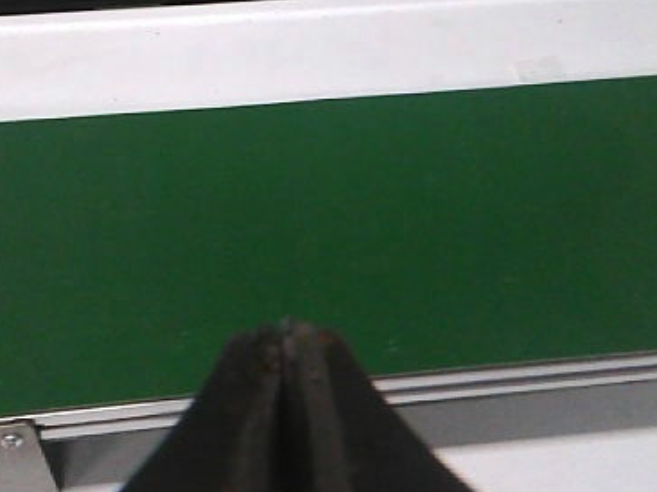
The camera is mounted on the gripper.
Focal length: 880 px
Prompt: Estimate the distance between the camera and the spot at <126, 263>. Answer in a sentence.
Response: Looking through the camera, the spot at <126, 263> is about 14.0 inches away.

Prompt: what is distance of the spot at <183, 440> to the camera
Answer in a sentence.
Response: In this image, the depth of the spot at <183, 440> is roughly 3.5 inches.

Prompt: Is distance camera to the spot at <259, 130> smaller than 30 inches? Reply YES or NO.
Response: YES

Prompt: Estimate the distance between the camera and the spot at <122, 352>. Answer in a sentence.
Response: From the viewpoint of this photo, the spot at <122, 352> is 13.1 inches away.

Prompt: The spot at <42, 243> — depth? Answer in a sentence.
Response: In this image, the depth of the spot at <42, 243> is roughly 14.1 inches.

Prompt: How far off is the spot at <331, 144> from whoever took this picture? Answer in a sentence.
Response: The z-distance from the camera to the spot at <331, 144> is 15.8 inches.

